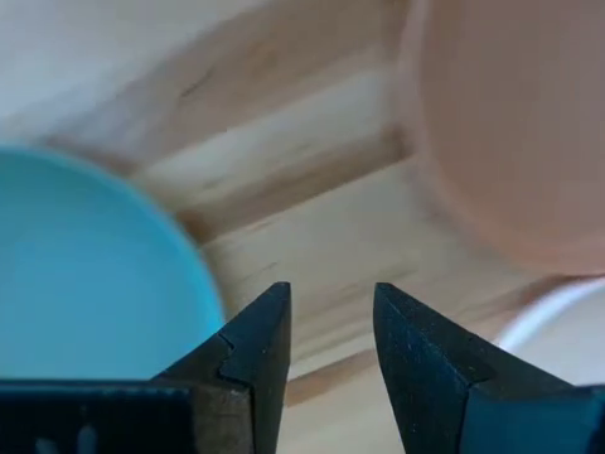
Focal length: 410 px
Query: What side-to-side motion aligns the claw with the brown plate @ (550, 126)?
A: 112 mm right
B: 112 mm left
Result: A
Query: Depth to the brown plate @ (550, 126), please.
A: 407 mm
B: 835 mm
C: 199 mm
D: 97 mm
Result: C
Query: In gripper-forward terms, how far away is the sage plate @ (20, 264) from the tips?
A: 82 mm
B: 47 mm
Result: A
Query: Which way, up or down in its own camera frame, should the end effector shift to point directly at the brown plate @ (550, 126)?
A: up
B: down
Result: A
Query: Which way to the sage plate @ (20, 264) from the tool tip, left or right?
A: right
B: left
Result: B
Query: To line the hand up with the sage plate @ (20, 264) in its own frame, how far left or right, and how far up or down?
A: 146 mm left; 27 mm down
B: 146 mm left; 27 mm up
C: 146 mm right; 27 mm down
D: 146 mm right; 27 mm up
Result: A
